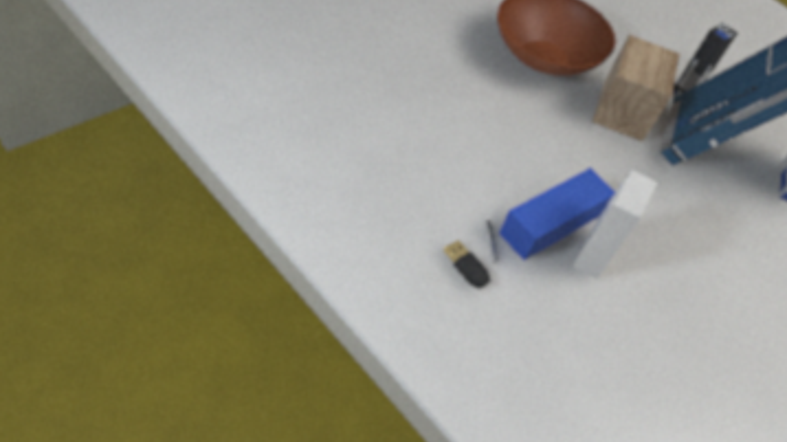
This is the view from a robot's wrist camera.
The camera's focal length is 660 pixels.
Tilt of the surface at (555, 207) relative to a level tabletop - 0°
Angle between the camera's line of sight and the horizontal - 51°
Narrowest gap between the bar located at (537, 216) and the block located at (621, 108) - 7.4 cm
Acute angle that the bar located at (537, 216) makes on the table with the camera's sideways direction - 36°
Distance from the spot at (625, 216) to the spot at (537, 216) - 5.7 cm
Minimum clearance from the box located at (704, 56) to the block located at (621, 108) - 2.5 cm
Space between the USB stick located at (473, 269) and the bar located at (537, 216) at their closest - 3.0 cm
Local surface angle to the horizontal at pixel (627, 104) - 90°
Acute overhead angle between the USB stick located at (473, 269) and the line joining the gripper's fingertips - 54°
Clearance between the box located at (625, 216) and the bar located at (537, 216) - 0.7 cm
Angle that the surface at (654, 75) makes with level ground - 2°
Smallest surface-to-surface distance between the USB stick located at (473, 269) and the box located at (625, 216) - 6.0 cm
